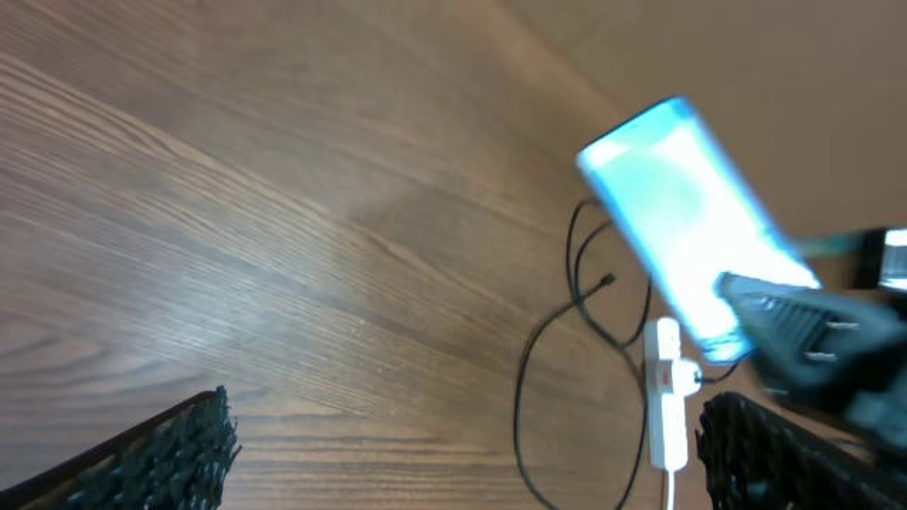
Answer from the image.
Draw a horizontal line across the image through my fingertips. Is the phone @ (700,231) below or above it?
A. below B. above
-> B.
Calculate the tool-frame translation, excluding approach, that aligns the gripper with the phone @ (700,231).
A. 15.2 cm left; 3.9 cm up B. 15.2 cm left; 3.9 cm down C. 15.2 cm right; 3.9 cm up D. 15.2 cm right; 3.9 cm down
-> D.
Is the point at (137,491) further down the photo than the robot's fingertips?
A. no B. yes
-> B.
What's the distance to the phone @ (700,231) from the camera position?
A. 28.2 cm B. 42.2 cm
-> A.
